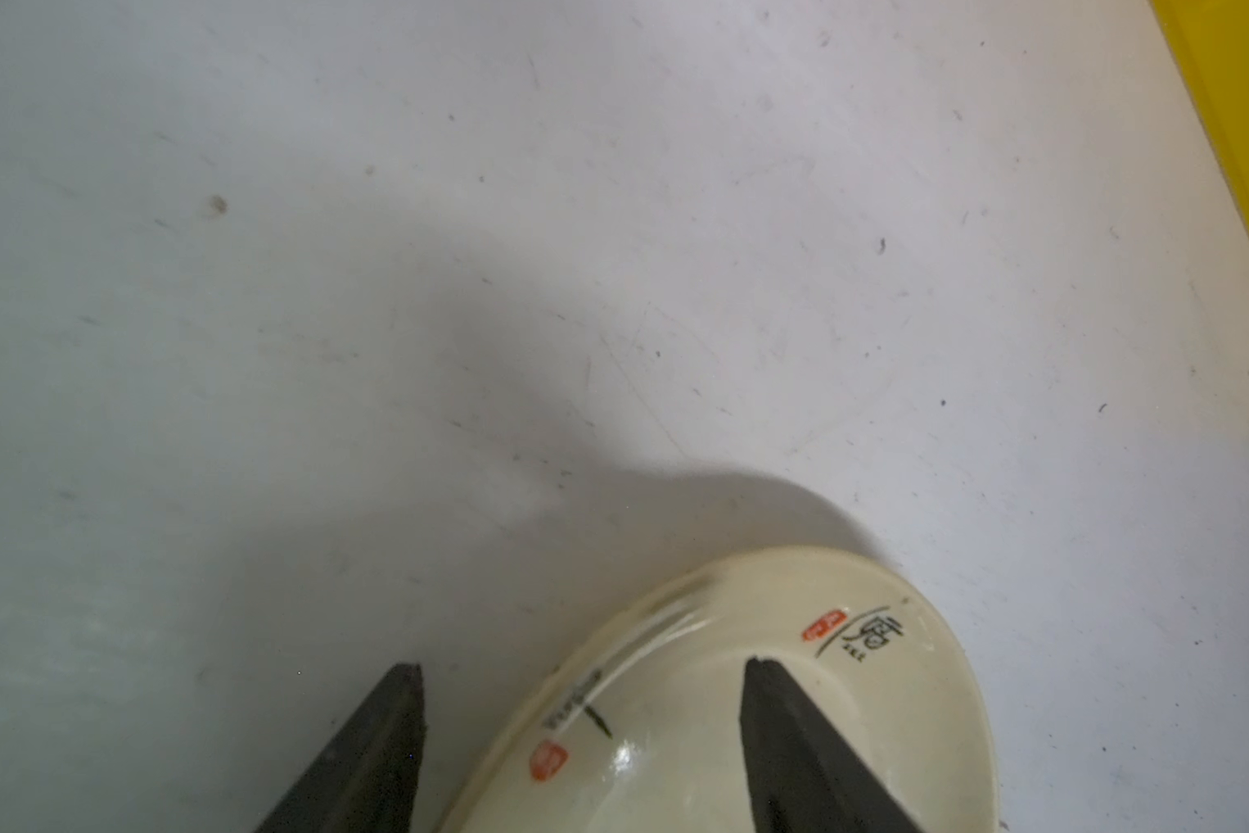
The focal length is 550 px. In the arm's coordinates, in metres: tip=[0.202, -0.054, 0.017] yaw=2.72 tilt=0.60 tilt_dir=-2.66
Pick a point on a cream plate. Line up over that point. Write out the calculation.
Cream plate: pixel (662, 753)
Going straight down, the gripper lands at: (561, 669)
Error right in the image ≈ 0.020 m
Error up in the image ≈ -0.018 m
Image right, in the arm's axes = (cos(yaw), sin(yaw)) = (cos(2.72), sin(2.72)) = (-0.912, 0.409)
Image up, in the arm's axes = (-sin(yaw), cos(yaw)) = (-0.409, -0.912)
Move = error right * image right + error up * image up = 0.020 * (-0.912, 0.409) + (-0.018) * (-0.409, -0.912) = (-0.011, 0.025) m
New position = tip + move = (0.202, -0.054) + (-0.011, 0.025) = (0.191, -0.029) m
Distance to move = sqrt((-0.011)^2 + 0.025^2) = 0.027 m
Lined up before the move (within 0.02 m)? 0.027 >= 0.02, so no
